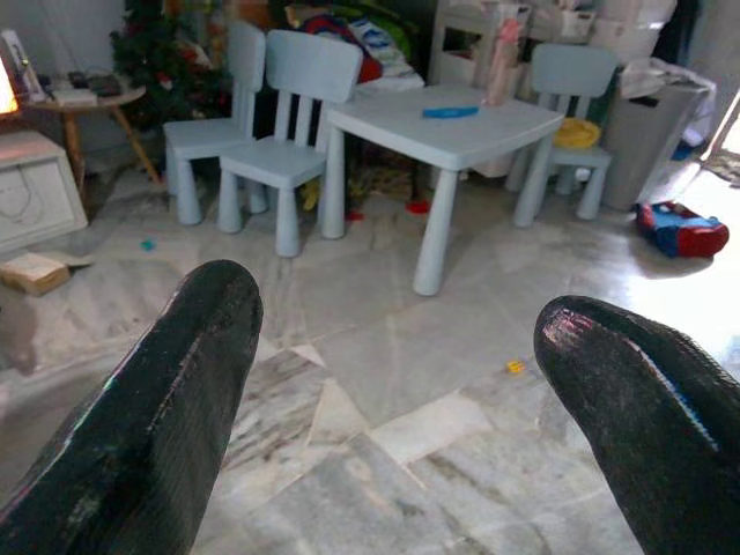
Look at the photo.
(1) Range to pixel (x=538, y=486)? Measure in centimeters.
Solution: 97.2
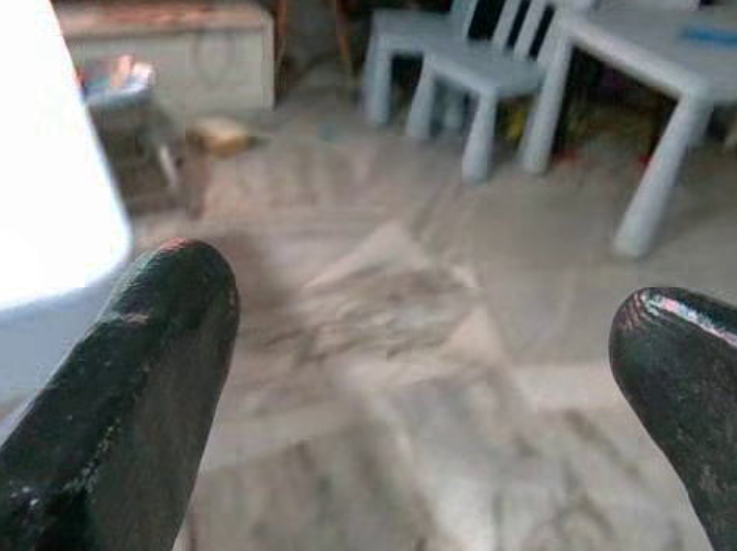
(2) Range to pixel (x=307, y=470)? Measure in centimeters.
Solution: 100.0
